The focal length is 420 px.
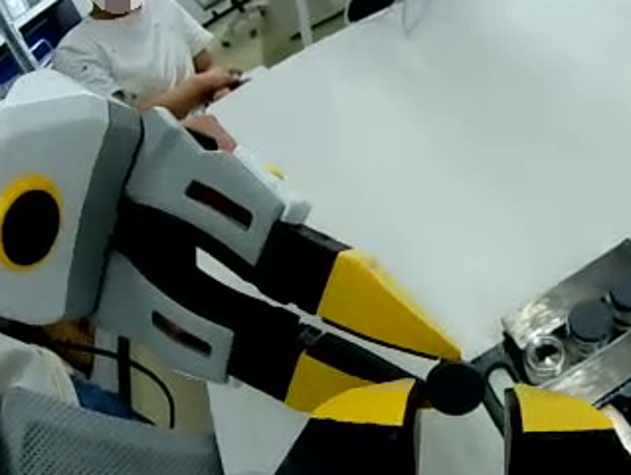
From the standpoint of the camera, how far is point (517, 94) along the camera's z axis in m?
0.325

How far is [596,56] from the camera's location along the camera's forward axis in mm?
304

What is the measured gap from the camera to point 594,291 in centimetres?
16.5

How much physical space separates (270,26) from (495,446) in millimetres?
3461

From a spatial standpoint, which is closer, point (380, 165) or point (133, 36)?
point (380, 165)

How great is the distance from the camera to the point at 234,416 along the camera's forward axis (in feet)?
0.929

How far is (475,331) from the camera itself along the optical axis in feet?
0.760

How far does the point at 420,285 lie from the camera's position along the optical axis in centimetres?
26.9

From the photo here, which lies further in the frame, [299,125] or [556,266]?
[299,125]

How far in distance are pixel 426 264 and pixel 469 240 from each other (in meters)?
0.034

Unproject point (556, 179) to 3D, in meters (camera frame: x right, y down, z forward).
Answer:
(0.169, -0.040, 0.258)

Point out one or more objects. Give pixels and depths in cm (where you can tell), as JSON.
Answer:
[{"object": "person", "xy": [145, 40]}, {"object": "small dark rubber stopper", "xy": [455, 388], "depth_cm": 12.0}]

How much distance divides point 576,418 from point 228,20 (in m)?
4.337

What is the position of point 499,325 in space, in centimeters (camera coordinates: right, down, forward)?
(10.5, 5.4, 22.6)

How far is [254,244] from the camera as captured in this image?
0.132 m

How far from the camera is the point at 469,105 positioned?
1.133 ft

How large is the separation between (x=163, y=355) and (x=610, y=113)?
1.123ft
